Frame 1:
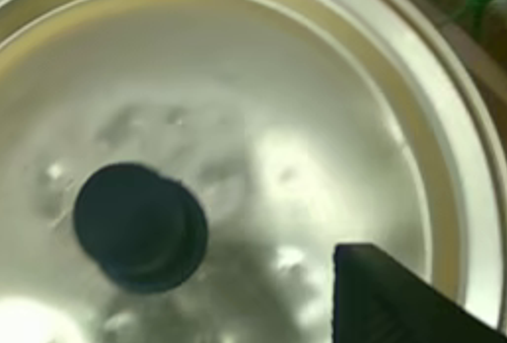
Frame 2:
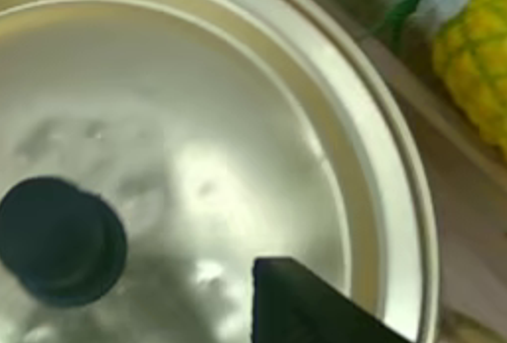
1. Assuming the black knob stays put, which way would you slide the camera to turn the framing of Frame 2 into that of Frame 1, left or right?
left
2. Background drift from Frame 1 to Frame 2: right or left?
left
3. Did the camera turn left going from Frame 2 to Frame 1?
yes
